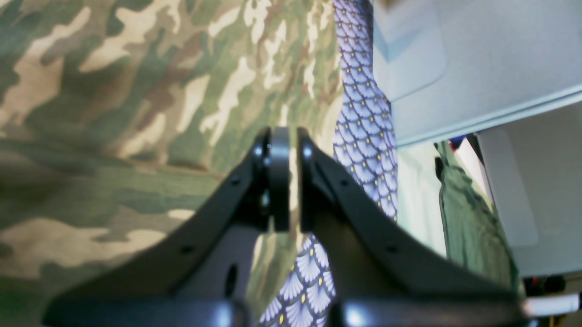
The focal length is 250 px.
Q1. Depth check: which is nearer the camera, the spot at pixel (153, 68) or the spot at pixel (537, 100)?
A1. Of the spot at pixel (537, 100) and the spot at pixel (153, 68), the one nearer the lens is the spot at pixel (153, 68).

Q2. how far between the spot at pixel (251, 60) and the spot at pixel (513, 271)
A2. A straight line from the spot at pixel (251, 60) to the spot at pixel (513, 271) would be 44.0 inches long.

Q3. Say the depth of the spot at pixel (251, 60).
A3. The distance between the lens and the spot at pixel (251, 60) is 9.5 inches.

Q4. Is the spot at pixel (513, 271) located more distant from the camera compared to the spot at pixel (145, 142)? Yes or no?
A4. Yes.

